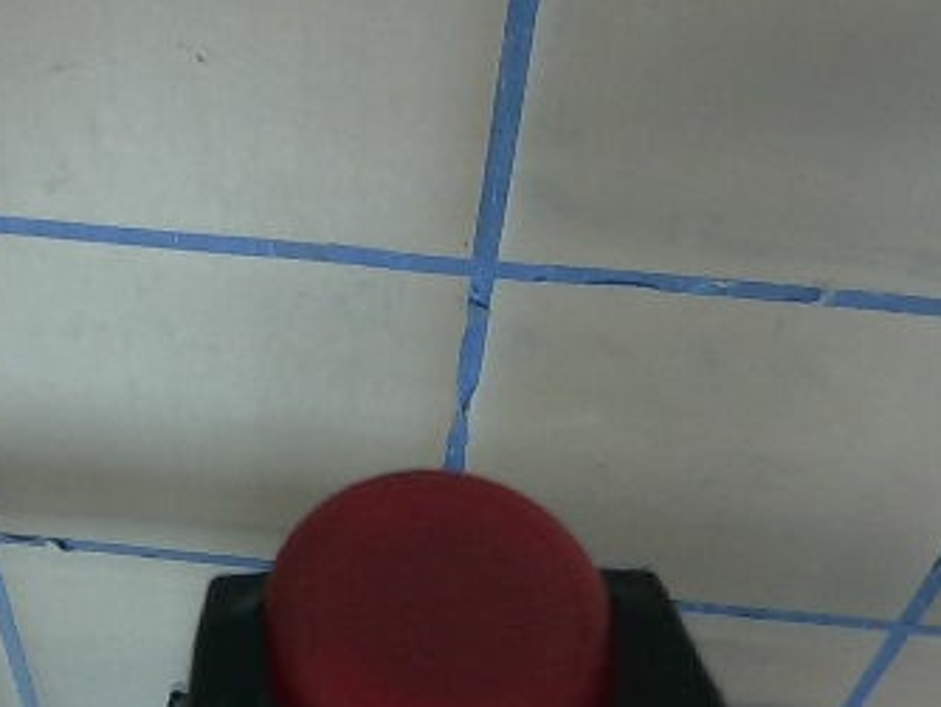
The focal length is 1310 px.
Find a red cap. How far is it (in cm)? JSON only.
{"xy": [438, 612], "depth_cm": 13.5}
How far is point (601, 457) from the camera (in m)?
0.591
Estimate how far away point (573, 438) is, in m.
0.584
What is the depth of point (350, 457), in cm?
61.0
